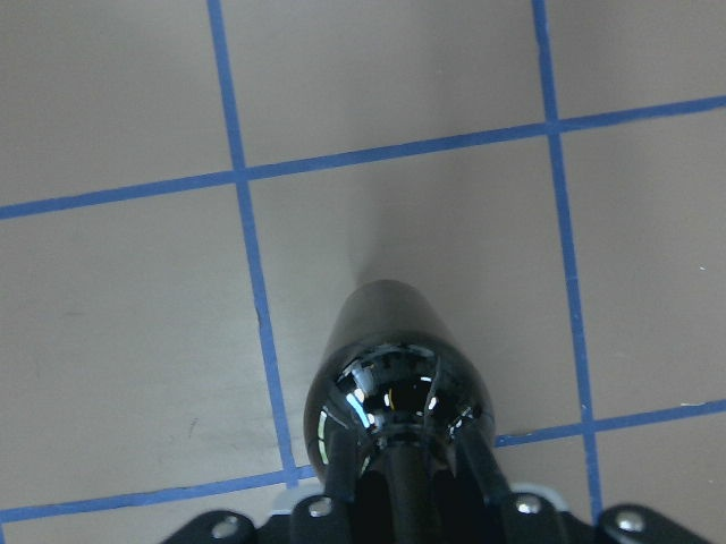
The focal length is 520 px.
Q1. What's the distance to pixel column 554, row 476 from the camera position?
A1. Roughly 42.6 centimetres.

Q2. Give me the range from the camera to pixel column 317, row 69.
A2. Roughly 39.7 centimetres.

Q3. depth of pixel column 581, row 124
A3. Roughly 40.3 centimetres.

Q4. Tell me how far into the scene pixel column 471, row 112 sits, measured from the camera.
A4. Roughly 40.1 centimetres.

Q5. Checking: how far is pixel column 459, row 94 from my camera right now?
A5. Roughly 40.0 centimetres.

Q6. How much distance lies between pixel column 459, row 94 and pixel column 581, row 124, point to point?
A6. Roughly 9.6 centimetres.

